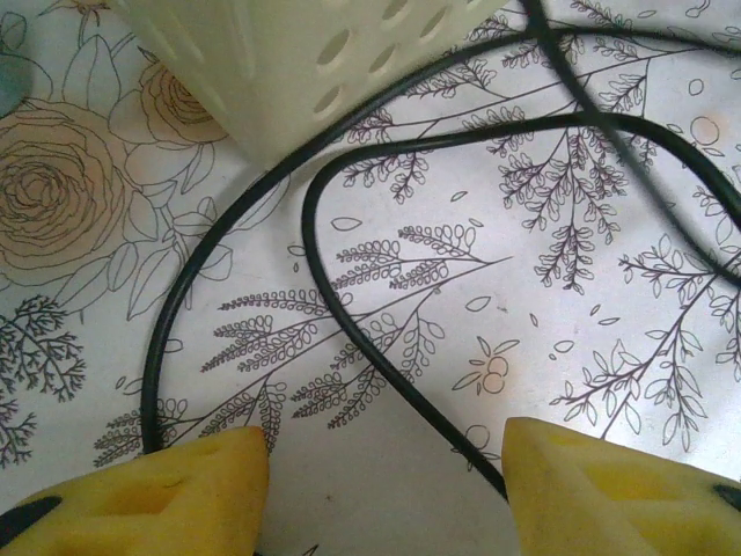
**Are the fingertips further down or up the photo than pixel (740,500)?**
up

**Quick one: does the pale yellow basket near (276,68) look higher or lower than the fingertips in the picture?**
higher

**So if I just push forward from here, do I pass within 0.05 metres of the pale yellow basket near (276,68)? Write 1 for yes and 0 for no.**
0

